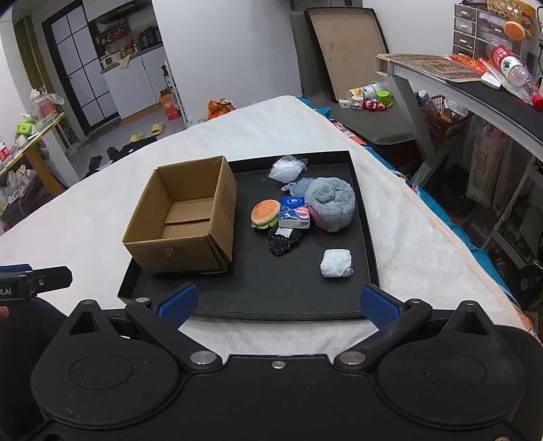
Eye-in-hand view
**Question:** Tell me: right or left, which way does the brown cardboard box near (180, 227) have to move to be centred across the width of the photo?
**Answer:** right

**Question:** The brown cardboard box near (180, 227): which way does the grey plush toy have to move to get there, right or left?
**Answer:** left

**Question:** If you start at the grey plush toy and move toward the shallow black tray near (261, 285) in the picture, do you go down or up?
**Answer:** down

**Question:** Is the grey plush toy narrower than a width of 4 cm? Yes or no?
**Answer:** no

